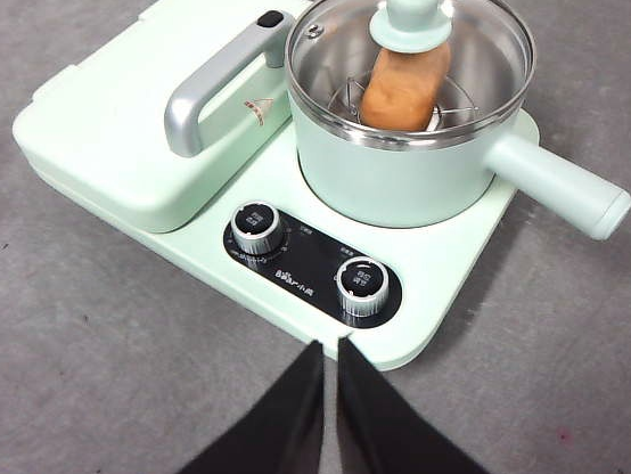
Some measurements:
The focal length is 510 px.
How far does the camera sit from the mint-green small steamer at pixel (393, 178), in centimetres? around 31.3 cm
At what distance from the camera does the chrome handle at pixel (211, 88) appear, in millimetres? around 347 mm
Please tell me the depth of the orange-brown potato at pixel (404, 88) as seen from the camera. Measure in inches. around 12.8 in
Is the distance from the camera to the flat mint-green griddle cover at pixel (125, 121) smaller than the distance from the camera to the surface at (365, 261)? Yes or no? no
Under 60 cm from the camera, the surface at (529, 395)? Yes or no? yes
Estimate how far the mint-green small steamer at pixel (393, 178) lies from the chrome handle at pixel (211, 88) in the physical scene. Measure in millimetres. around 138 mm
